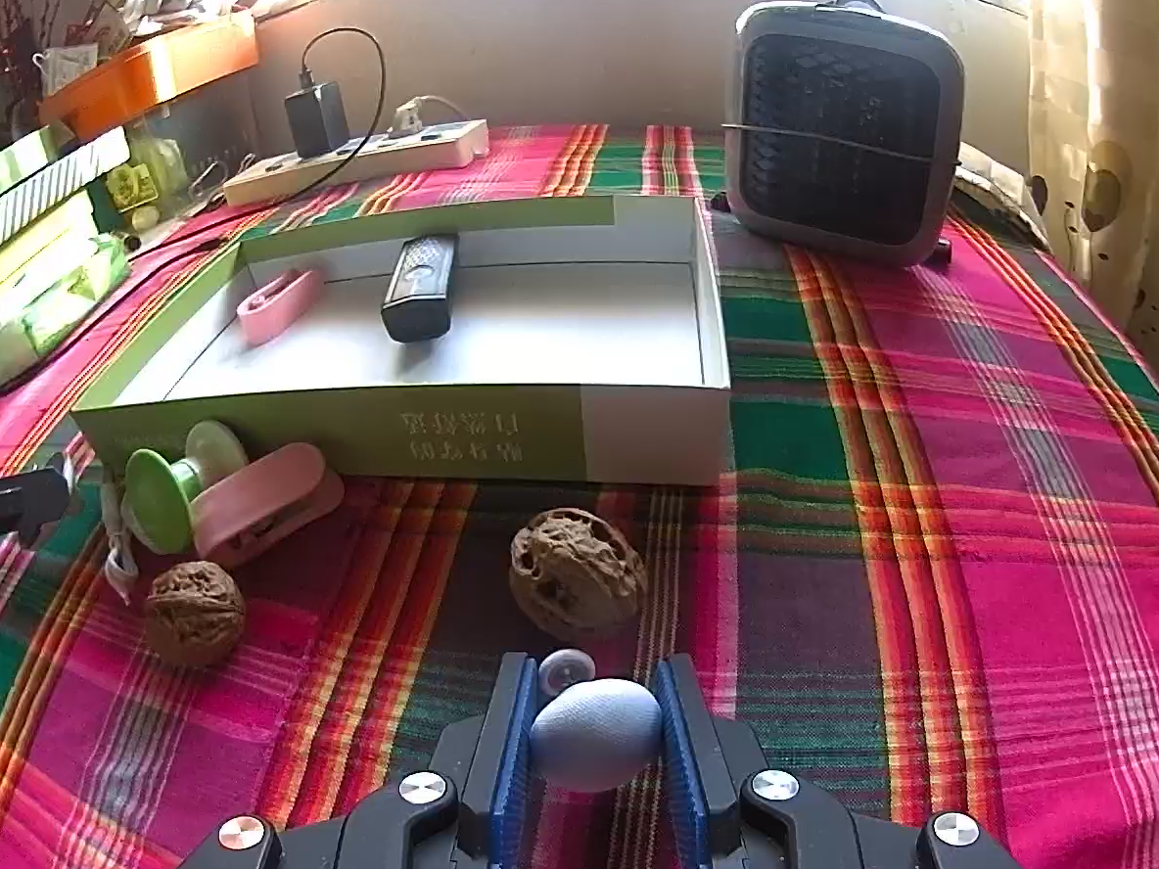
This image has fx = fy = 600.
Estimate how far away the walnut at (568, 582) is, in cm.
13.3
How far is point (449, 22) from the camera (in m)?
0.461
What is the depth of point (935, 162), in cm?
20.4
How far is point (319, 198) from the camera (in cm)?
40.3
